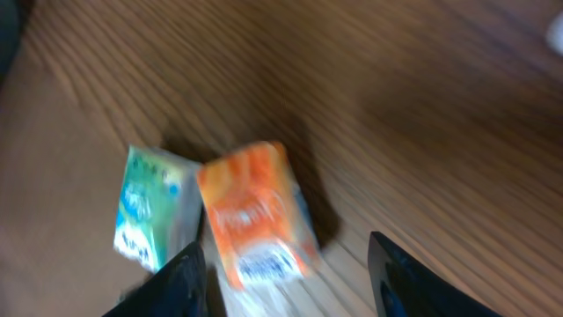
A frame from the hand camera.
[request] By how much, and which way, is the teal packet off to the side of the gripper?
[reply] 7.4 centimeters to the left
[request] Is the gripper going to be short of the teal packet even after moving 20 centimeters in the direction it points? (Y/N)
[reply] N
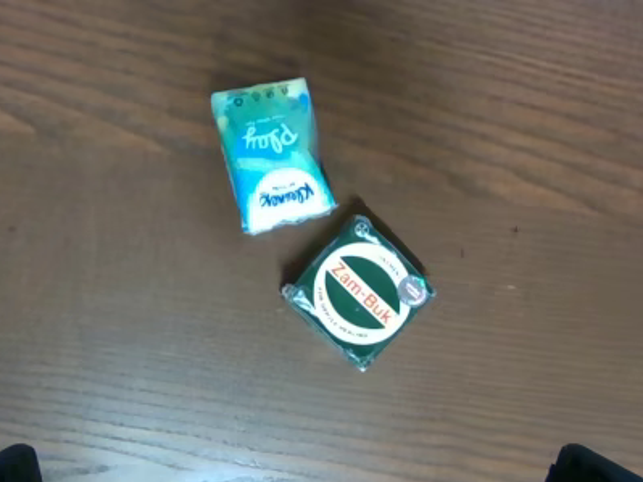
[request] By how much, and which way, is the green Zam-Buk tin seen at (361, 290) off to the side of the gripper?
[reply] 3.8 centimeters to the right
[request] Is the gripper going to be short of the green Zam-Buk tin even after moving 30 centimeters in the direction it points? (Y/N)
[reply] N
